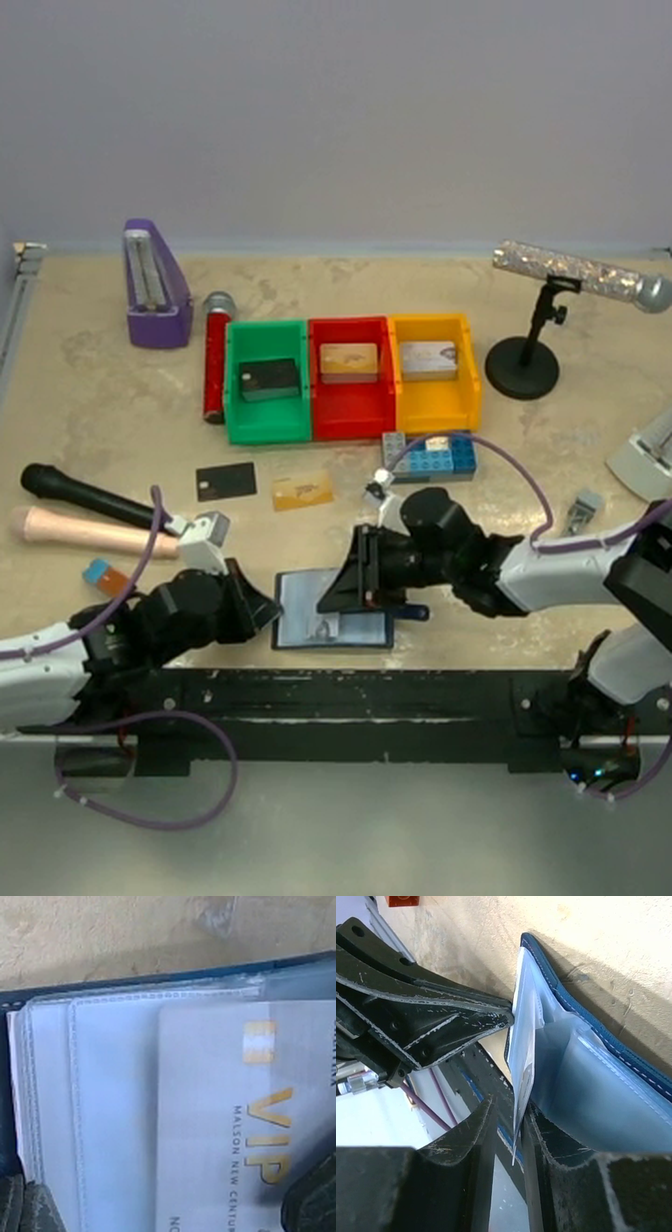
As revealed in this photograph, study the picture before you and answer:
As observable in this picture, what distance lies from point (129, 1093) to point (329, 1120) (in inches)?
2.08

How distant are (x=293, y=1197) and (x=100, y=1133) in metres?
0.050

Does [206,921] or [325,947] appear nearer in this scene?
[206,921]

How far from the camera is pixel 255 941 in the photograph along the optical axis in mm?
232

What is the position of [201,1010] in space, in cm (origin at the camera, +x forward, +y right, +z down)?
(15.0, 0.8, -1.3)

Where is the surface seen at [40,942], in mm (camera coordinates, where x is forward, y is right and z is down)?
(154, -33, -32)

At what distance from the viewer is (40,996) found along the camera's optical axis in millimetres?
141

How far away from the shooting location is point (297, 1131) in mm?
162

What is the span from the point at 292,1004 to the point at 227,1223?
5.9 cm

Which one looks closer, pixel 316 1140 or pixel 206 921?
pixel 316 1140

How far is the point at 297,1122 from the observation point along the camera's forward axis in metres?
0.162

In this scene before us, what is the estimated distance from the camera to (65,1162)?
0.147 metres

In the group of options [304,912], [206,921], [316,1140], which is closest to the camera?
[316,1140]

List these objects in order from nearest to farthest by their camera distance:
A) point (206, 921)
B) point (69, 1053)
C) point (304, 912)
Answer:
point (69, 1053), point (206, 921), point (304, 912)

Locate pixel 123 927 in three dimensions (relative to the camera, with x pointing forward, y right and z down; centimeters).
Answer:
(17.8, -1.3, -4.0)

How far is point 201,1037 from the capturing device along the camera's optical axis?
151 mm

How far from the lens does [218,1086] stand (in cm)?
15.5

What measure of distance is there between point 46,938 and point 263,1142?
3.04 inches

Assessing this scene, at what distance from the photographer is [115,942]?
0.577 ft

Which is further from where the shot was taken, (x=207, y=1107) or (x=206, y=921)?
(x=206, y=921)

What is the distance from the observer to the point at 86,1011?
0.142 metres

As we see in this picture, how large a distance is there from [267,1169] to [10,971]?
0.276ft
